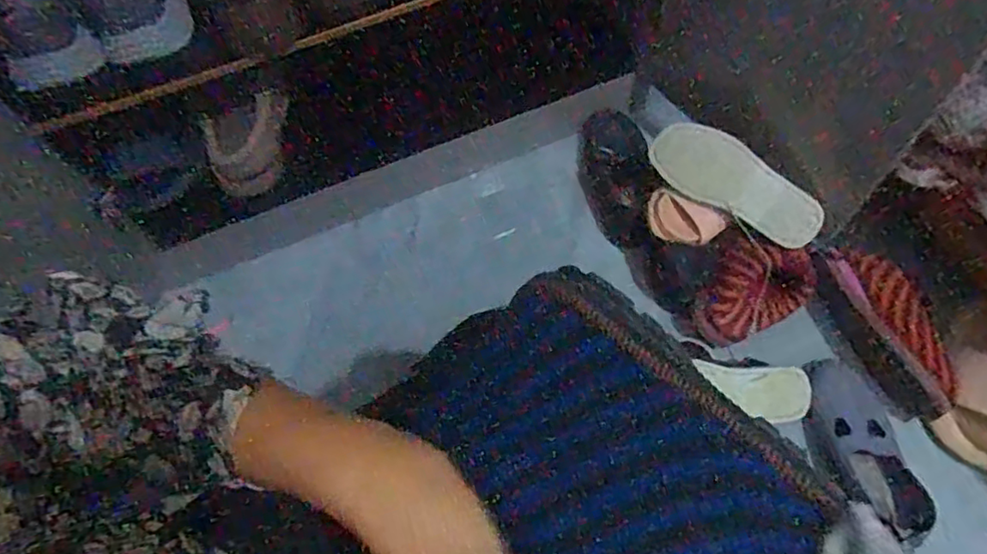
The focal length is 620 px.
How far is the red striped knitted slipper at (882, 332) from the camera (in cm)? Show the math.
Edge pixels: (825, 246), (935, 418)
Physical span across the line of sight ≈ 24.9 cm
Span in the image = √((935 − 825)² + (418 − 246)²) = 204 px
Depth = focal length × physical span ÷ span in the image = 620 × 24.9 ÷ 204 = 75.7 cm
